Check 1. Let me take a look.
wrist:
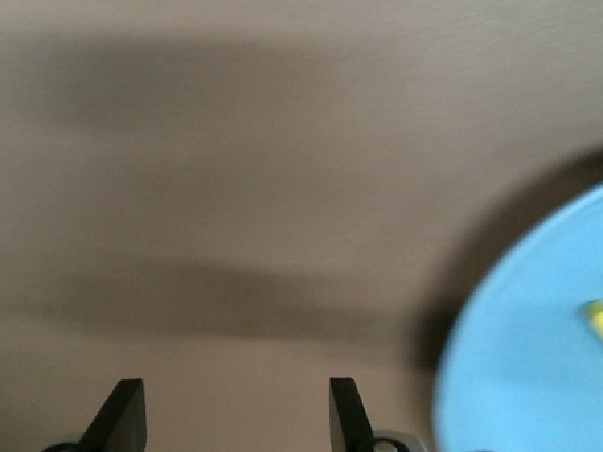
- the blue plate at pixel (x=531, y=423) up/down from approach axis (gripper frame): Down 3.7 centimetres
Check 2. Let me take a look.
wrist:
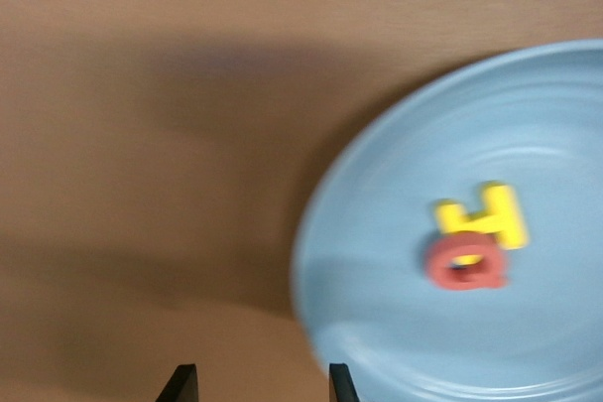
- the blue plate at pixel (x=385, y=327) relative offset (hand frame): Right 6.3 centimetres, up 0.8 centimetres, forward 4.1 centimetres
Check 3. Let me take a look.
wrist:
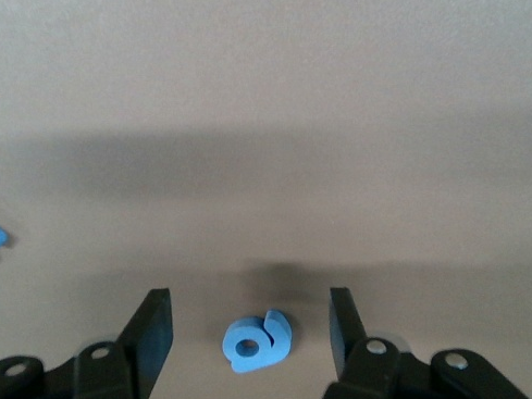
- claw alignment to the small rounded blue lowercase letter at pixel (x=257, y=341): Right 0.2 centimetres, down 3.3 centimetres
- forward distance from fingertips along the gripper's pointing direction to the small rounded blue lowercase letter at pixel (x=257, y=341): 3.0 centimetres
